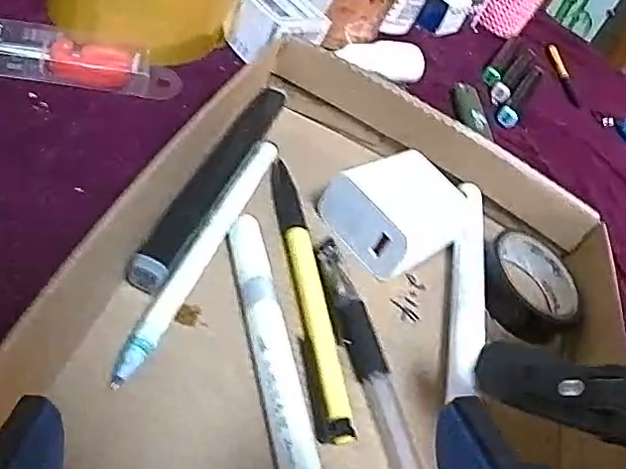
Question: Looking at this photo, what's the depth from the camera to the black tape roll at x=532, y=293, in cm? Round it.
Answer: 28 centimetres

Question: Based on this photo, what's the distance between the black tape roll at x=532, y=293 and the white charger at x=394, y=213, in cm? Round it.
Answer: 9 centimetres

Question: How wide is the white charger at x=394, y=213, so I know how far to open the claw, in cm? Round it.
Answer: 5 centimetres

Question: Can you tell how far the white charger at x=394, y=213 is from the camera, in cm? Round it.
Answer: 25 centimetres

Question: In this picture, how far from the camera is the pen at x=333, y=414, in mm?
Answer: 200 millimetres

